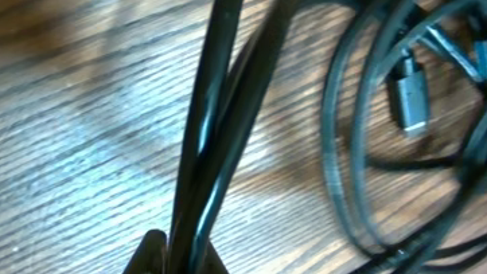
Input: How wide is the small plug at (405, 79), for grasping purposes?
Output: Close to 0.013 metres.
